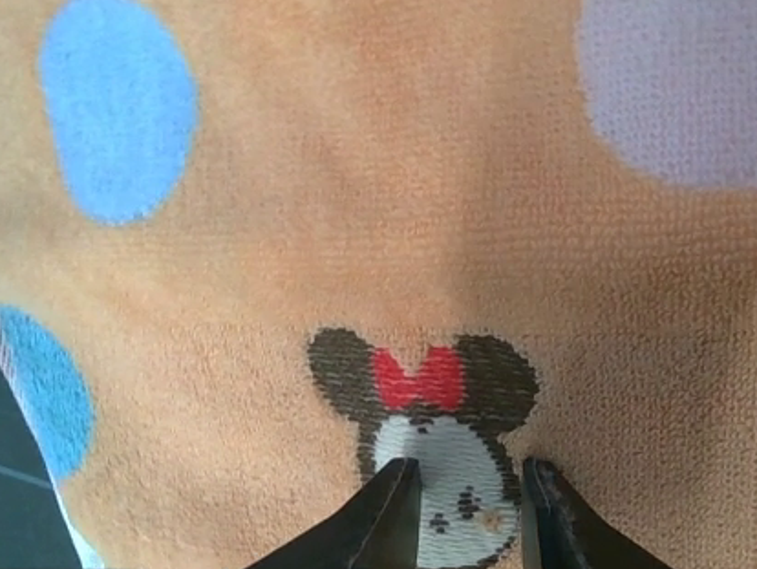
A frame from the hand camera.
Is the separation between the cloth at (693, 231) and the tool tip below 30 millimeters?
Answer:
No.
